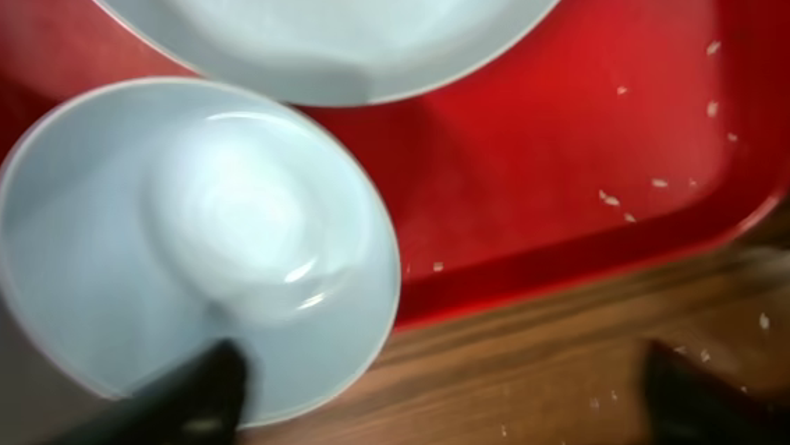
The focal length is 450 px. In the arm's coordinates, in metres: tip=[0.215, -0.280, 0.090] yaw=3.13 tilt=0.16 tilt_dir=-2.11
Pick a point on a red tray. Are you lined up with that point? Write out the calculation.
Red tray: pixel (556, 158)
Going straight down, the gripper lands at: (424, 212)
Error right in the picture ≈ 0.054 m
Error up in the picture ≈ 0.023 m
Picture right, in the arm's axes = (cos(yaw), sin(yaw)) = (cos(3.13), sin(3.13)) = (-1.000, 0.012)
Picture up, in the arm's axes = (-sin(yaw), cos(yaw)) = (-0.012, -1.000)
Move = error right * picture right + error up * picture up = 0.054 * (-1.000, 0.012) + 0.023 * (-0.012, -1.000) = (-0.054, -0.022) m
Goal = tip + move = (0.215, -0.280) + (-0.054, -0.022) = (0.161, -0.302) m
Length of the move = sqrt((-0.054)^2 + (-0.022)^2) = 0.058 m
Lined up (within 0.02 m)? 0.058 >= 0.02, so no
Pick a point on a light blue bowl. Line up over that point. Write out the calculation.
Light blue bowl: pixel (195, 242)
Going straight down, the gripper lands at: (424, 212)
Error right in the picture ≈ -0.088 m
Error up in the picture ≈ -0.007 m
Picture right, in the arm's axes = (cos(yaw), sin(yaw)) = (cos(3.13), sin(3.13)) = (-1.000, 0.012)
Picture up, in the arm's axes = (-sin(yaw), cos(yaw)) = (-0.012, -1.000)
Move = error right * picture right + error up * picture up = -0.088 * (-1.000, 0.012) + (-0.007) * (-0.012, -1.000) = (0.088, 0.006) m
Goal = tip + move = (0.215, -0.280) + (0.088, 0.006) = (0.303, -0.274) m
Length of the move = sqrt(0.088^2 + 0.006^2) = 0.088 m
Lined up to begin with (within 0.02 m)? 0.088 >= 0.02, so no
